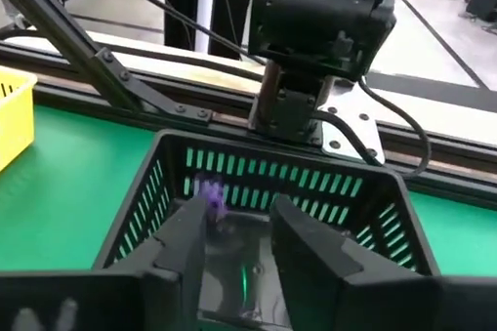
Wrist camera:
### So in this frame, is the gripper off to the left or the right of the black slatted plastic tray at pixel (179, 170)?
right

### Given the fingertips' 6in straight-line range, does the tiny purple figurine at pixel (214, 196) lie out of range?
no

